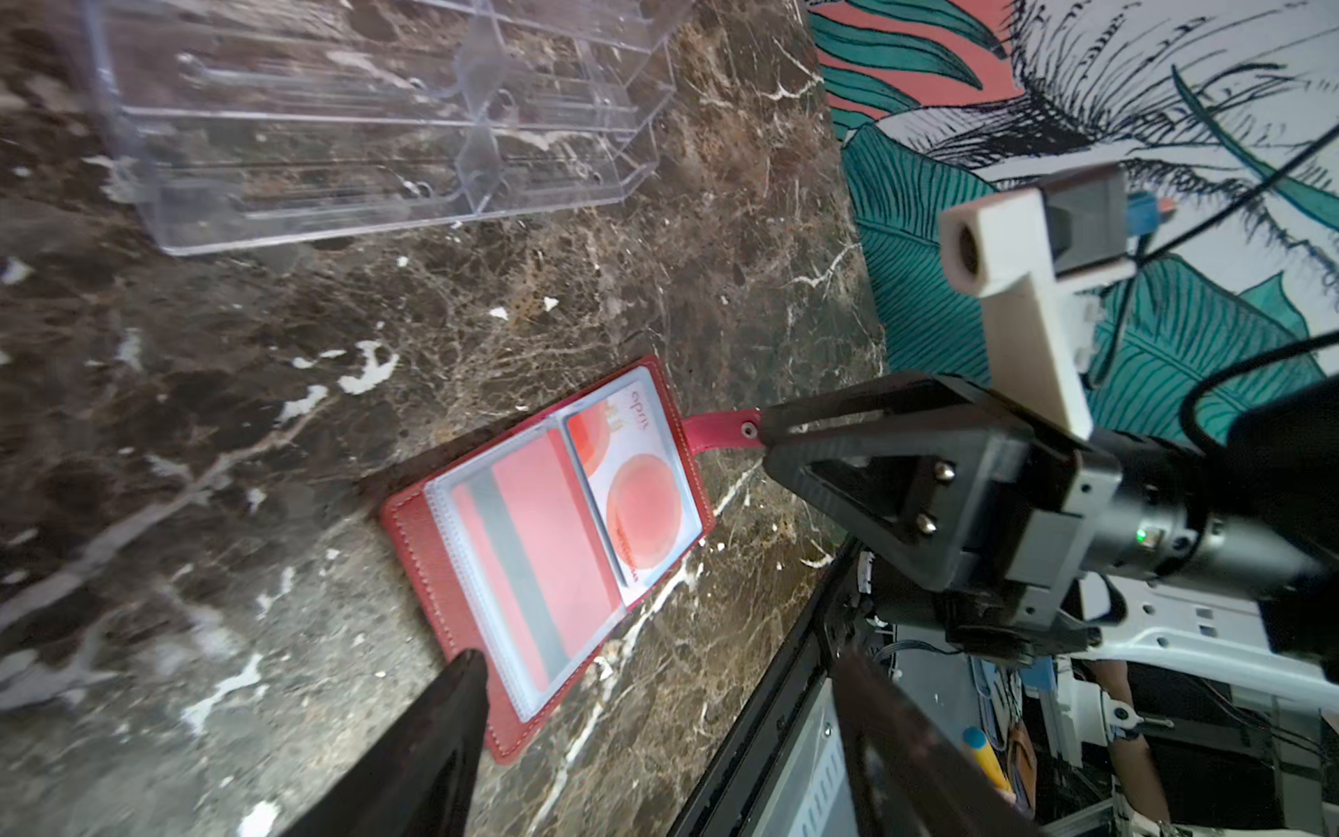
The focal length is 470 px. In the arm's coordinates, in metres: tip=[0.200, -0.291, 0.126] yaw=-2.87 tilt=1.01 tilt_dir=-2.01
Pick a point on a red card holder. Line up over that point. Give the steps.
Red card holder: pixel (406, 513)
Where the gripper would land: (438, 612)
Gap right in the picture: about -0.014 m
Gap up in the picture: about 0.031 m
Picture right, in the arm's axes = (cos(yaw), sin(yaw)) = (cos(-2.87), sin(-2.87)) = (-0.963, -0.268)
Picture up, in the arm's axes = (-sin(yaw), cos(yaw)) = (0.268, -0.963)
Move = gap right * picture right + gap up * picture up = -0.014 * (-0.963, -0.268) + 0.031 * (0.268, -0.963) = (0.022, -0.026) m
Goal = tip + move = (0.200, -0.291) + (0.022, -0.026) = (0.222, -0.317) m
Distance to move = sqrt(0.022^2 + (-0.026)^2) = 0.034 m
Lined up before the move (within 0.02 m)? 0.034 >= 0.02, so no
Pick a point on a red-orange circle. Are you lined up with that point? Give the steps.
Red-orange circle: pixel (644, 510)
Where the gripper would land: (438, 612)
Gap right in the picture: about 0.101 m
Gap up in the picture: about 0.033 m
Picture right, in the arm's axes = (cos(yaw), sin(yaw)) = (cos(-2.87), sin(-2.87)) = (-0.963, -0.268)
Picture up, in the arm's axes = (-sin(yaw), cos(yaw)) = (0.268, -0.963)
Move = gap right * picture right + gap up * picture up = 0.101 * (-0.963, -0.268) + 0.033 * (0.268, -0.963) = (-0.088, -0.059) m
Goal = tip + move = (0.200, -0.291) + (-0.088, -0.059) = (0.112, -0.350) m
Distance to move = sqrt((-0.088)^2 + (-0.059)^2) = 0.106 m
Lined up (within 0.02 m)? 0.106 >= 0.02, so no
